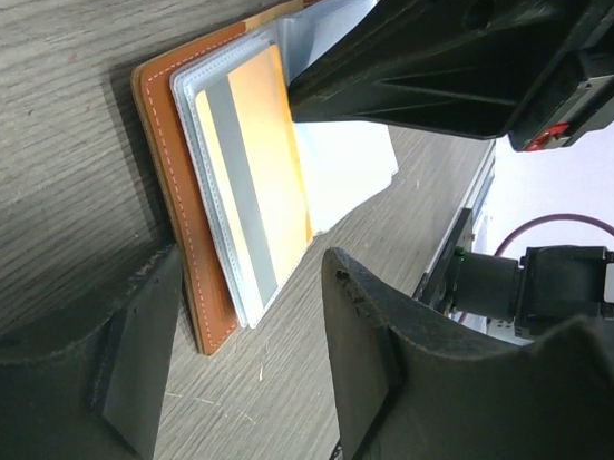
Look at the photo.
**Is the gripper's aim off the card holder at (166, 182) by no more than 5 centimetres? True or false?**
true

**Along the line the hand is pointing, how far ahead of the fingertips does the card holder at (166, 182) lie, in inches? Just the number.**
0.4

